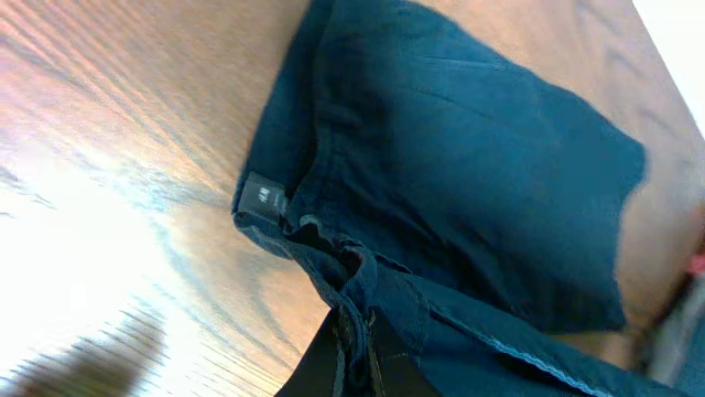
Is it point column 320, row 182 or point column 554, row 181 that's farther from the camera?

Point column 554, row 181 is the farther one.

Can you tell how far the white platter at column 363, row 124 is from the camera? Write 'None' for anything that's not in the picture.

None

Distance of the fabric at column 442, row 165 from the lens? Write 'None' for anything that's not in the picture.

Somewhere near 34.3 cm.

